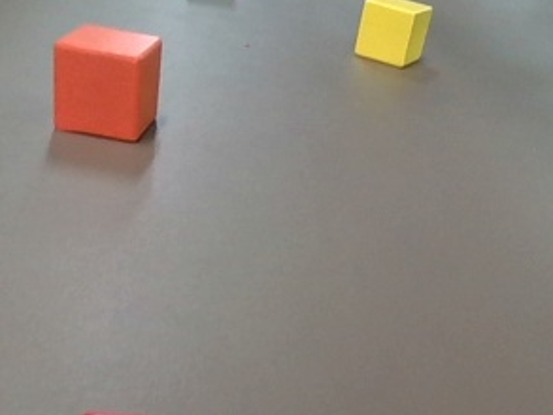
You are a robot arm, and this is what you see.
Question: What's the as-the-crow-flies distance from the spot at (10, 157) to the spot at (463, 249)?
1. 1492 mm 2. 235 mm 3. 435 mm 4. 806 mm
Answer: 2

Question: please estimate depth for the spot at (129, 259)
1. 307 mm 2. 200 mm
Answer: 1

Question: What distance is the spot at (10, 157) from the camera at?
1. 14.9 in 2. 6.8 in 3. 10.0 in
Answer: 1

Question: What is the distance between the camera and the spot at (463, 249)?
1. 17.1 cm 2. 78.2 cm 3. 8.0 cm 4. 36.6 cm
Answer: 4

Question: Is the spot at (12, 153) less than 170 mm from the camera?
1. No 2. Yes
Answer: 1

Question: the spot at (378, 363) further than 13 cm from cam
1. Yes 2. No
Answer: 1

